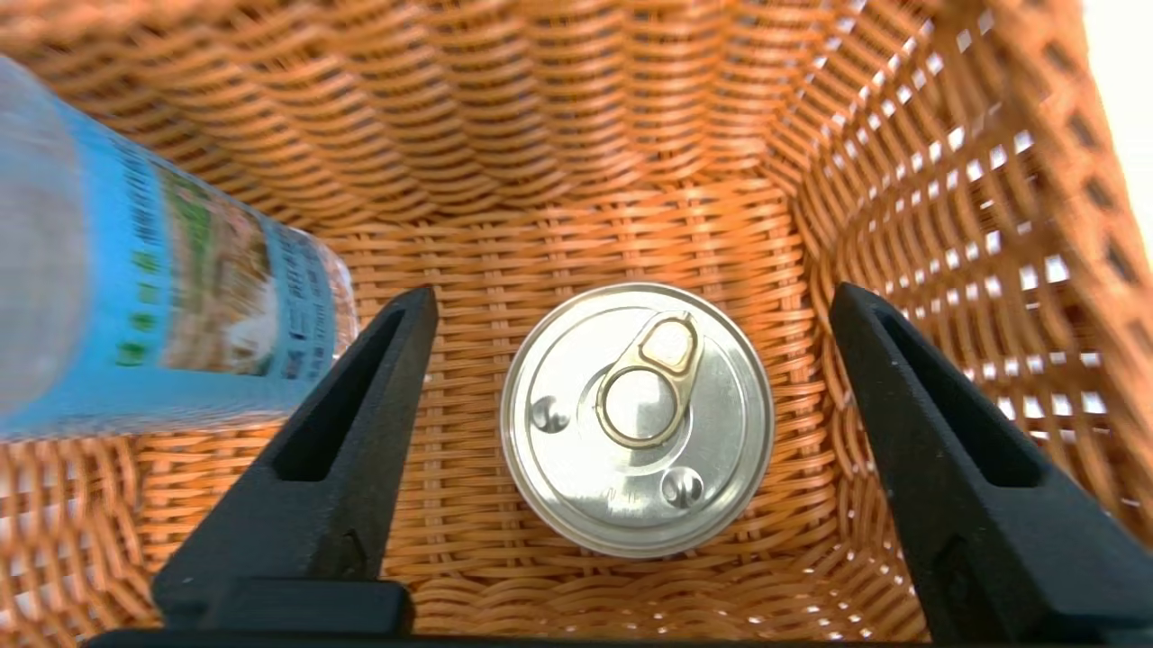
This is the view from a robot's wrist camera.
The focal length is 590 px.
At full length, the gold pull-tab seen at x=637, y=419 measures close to 36mm.
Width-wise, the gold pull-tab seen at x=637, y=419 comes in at 20mm.
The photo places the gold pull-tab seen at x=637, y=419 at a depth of 145mm.
